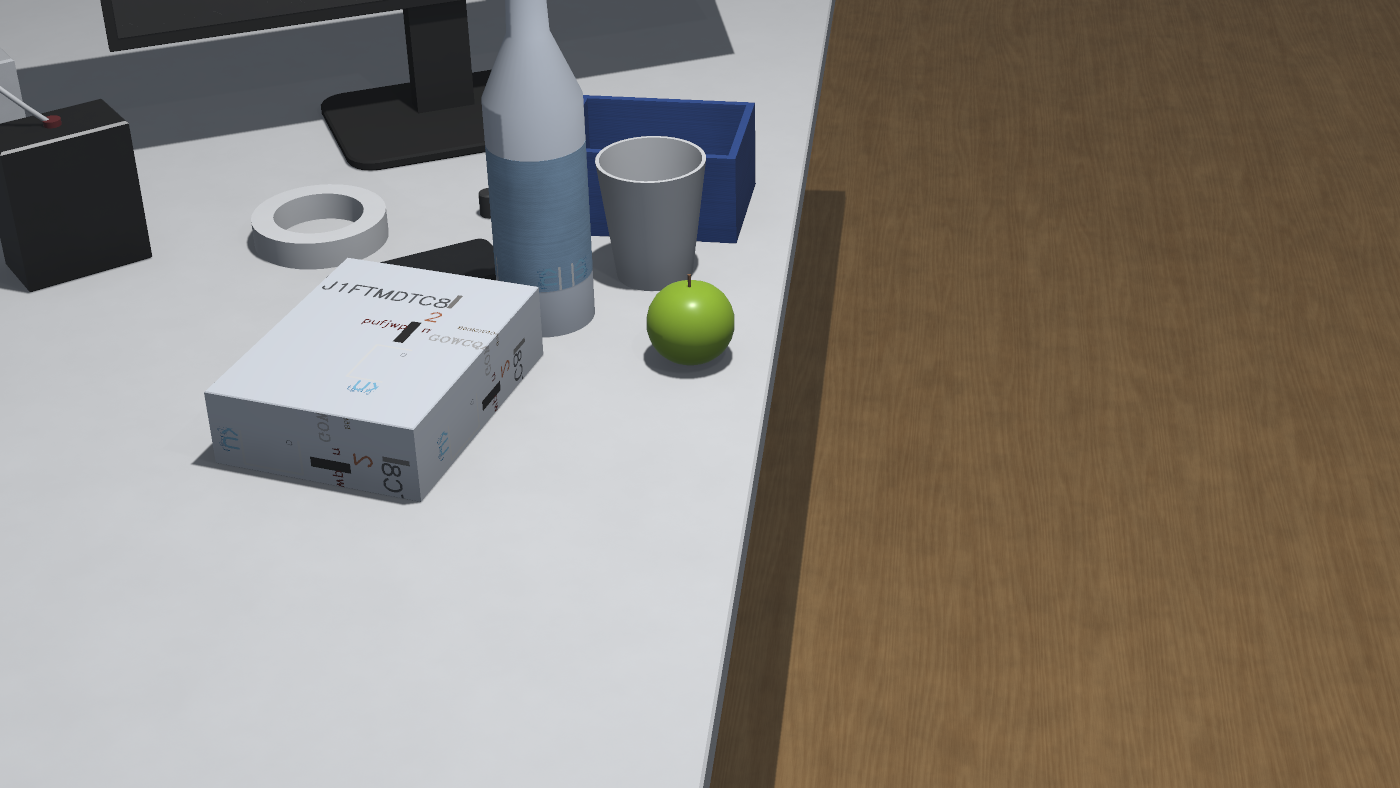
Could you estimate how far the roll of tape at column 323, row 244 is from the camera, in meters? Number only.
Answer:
1.73
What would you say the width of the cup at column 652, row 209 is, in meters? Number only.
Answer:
0.07
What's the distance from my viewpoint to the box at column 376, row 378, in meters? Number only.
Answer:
1.47
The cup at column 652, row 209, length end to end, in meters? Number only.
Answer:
0.13
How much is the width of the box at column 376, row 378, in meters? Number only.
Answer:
0.19
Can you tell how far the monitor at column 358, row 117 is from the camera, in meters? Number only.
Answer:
1.98
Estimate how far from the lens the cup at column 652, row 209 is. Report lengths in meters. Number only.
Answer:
1.65
